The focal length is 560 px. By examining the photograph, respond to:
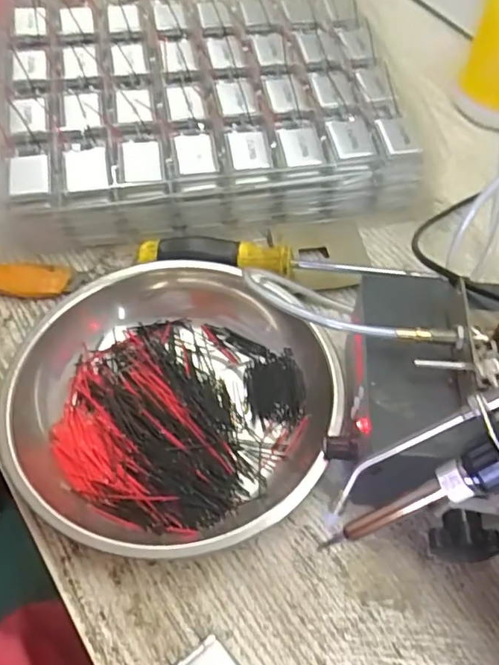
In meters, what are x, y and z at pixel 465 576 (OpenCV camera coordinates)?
(0.117, 0.133, 0.284)

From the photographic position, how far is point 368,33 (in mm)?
486

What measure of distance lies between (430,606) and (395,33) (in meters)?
0.557

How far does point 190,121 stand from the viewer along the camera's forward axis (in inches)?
17.06

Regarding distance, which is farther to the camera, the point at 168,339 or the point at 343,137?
the point at 343,137

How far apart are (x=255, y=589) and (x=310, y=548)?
0.037m

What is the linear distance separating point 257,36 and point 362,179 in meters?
0.175

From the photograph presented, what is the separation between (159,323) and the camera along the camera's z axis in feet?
1.253

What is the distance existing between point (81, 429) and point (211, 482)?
85mm

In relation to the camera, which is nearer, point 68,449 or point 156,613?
point 156,613

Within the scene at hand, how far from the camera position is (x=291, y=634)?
269 mm

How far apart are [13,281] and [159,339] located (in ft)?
0.363

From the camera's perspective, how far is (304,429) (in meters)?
0.332

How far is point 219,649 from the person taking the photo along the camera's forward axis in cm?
26.1

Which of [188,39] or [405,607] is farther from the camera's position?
[188,39]

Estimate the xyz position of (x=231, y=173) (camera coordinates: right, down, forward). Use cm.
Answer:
(-1.1, -10.8, 40.4)

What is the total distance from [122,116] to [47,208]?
0.092m

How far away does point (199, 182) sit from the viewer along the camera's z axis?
404mm

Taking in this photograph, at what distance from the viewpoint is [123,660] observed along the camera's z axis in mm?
263

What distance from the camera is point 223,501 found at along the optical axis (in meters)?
0.305

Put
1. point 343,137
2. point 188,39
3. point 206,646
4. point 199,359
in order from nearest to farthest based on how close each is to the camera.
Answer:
point 206,646 < point 199,359 < point 343,137 < point 188,39

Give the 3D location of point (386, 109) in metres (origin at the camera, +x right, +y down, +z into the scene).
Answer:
(0.107, -0.170, 0.450)

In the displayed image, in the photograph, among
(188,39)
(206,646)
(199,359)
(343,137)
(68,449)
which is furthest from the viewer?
(188,39)
